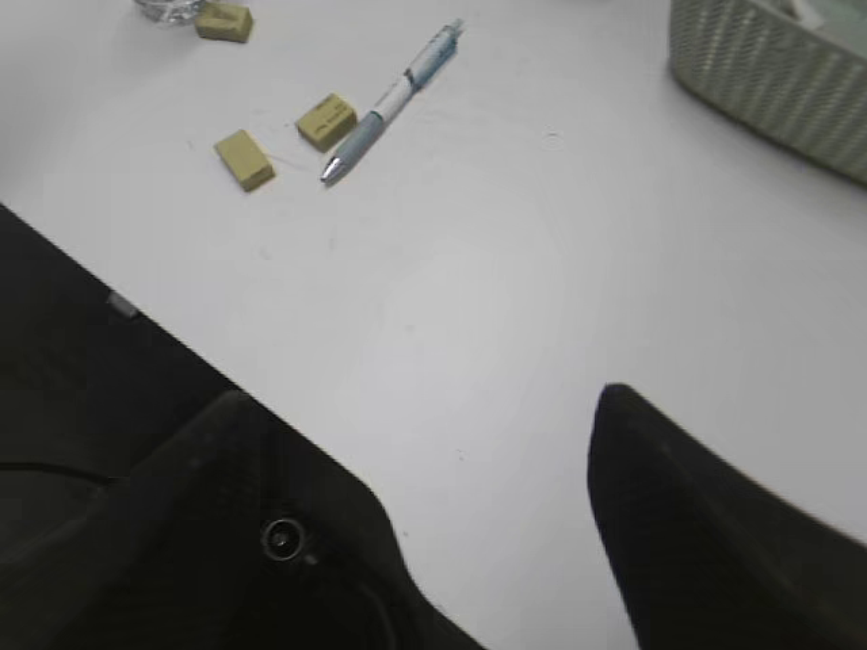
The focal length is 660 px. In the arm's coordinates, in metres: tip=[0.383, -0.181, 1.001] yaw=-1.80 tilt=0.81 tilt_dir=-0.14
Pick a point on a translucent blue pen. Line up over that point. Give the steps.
Translucent blue pen: pixel (440, 48)
Going straight down, the gripper lands at: (463, 519)
Gap right in the picture ≈ -0.005 m
Gap up in the picture ≈ 0.285 m
Picture right, in the arm's axes = (cos(yaw), sin(yaw)) = (cos(-1.80), sin(-1.80)) = (-0.227, -0.974)
Picture up, in the arm's axes = (-sin(yaw), cos(yaw)) = (0.974, -0.227)
Move = gap right · picture right + gap up · picture up = -0.005 · (-0.227, -0.974) + 0.285 · (0.974, -0.227) = (0.279, -0.060) m
New position = tip + move = (0.383, -0.181) + (0.279, -0.060) = (0.662, -0.241) m
Distance to move = √(0.279² + (-0.060)²) = 0.285 m
Lined up to begin with (within 0.02 m)? 0.285 ≥ 0.02, so no
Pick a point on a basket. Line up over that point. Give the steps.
Basket: pixel (783, 71)
Going straight down, the gripper lands at: (463, 519)
Gap right in the picture ≈ 0.169 m
Gap up in the picture ≈ 0.208 m
Picture right, in the arm's axes = (cos(yaw), sin(yaw)) = (cos(-1.80), sin(-1.80)) = (-0.227, -0.974)
Picture up, in the arm's axes = (-sin(yaw), cos(yaw)) = (0.974, -0.227)
Move = gap right · picture right + gap up · picture up = 0.169 · (-0.227, -0.974) + 0.208 · (0.974, -0.227) = (0.164, -0.212) m
New position = tip + move = (0.383, -0.181) + (0.164, -0.212) = (0.547, -0.393) m
Distance to move = √(0.164² + (-0.212)²) = 0.268 m
Lined up to begin with (within 0.02 m)? 0.268 ≥ 0.02, so no
